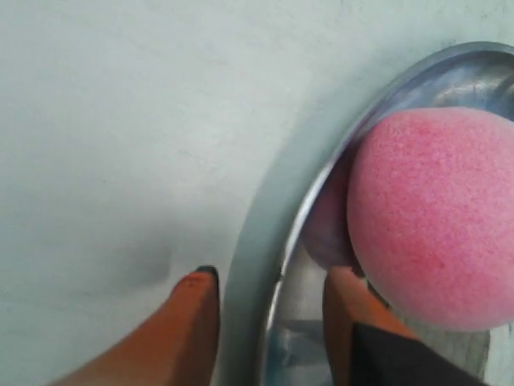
- State whether the fingertips appear to the right or left of the pink ball @ <450, 213> in the image.
- left
- Is the pink ball @ <450, 213> to the left or right of the steel plate @ <293, 358> in the image?
- right
- Which way in the image, up or down, should the robot move the pink ball @ <450, 213> to put it at the steel plate @ <293, 358>?
- down
